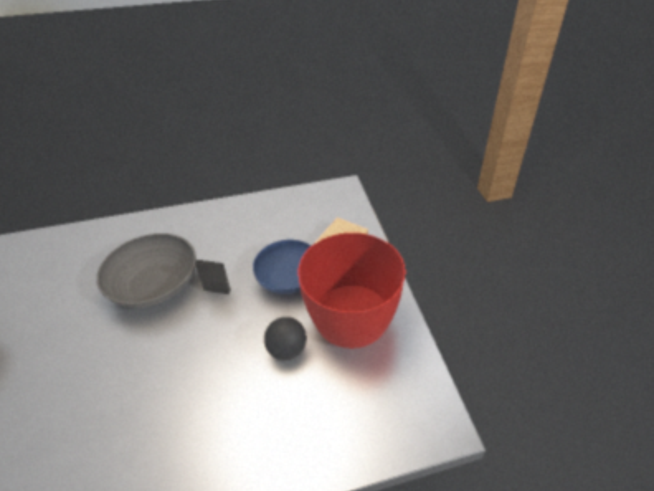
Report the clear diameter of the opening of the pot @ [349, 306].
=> Approx. 6.3 in
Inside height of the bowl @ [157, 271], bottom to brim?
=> Approx. 1.7 in
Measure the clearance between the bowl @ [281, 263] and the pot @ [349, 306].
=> Approx. 0.5 in
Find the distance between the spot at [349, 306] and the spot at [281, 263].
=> Approx. 6.4 in
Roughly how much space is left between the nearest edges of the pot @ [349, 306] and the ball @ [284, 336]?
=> Approx. 0.6 in
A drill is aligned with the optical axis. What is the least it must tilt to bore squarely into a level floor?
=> Approx. 45°
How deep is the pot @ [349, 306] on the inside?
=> Approx. 4.5 in
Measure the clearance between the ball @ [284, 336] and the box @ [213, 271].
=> Approx. 5.0 in
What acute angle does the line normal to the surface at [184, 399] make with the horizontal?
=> Approx. 90°
